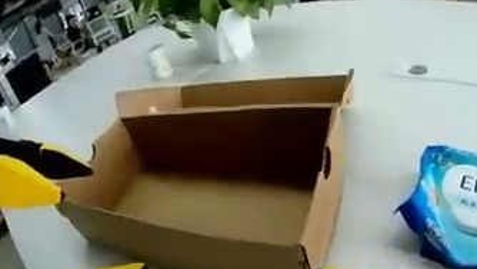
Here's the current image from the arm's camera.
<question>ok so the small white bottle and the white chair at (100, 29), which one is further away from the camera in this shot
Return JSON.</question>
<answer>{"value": "white chair"}</answer>
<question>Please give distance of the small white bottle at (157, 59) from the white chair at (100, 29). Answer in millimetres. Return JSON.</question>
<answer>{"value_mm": 5201}</answer>
